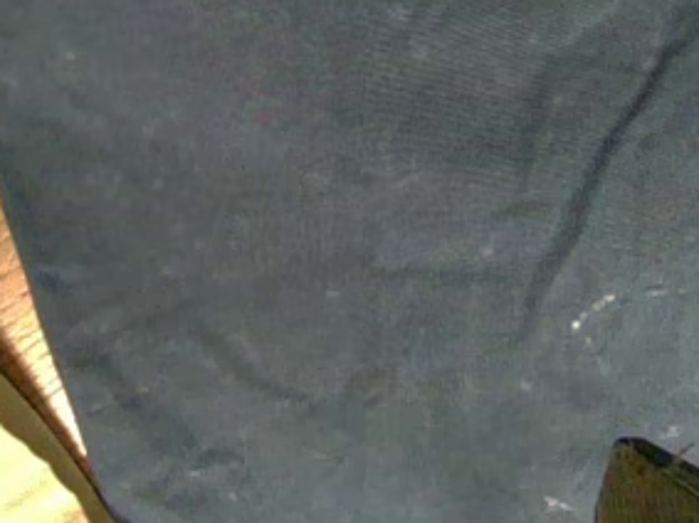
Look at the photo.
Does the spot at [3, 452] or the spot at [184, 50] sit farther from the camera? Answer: spot at [3, 452]
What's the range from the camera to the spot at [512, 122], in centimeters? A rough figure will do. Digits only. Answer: 18
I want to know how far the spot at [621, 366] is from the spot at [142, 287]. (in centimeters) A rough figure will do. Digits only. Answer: 12
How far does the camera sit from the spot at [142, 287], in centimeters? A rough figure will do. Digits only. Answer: 20
